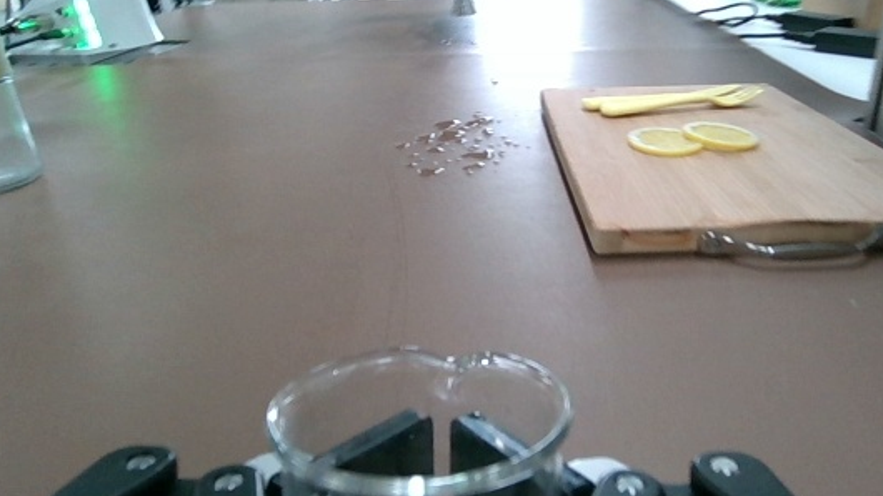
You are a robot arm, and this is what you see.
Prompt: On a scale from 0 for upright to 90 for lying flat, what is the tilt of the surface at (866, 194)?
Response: 90 deg

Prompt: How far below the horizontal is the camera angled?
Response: 28 deg

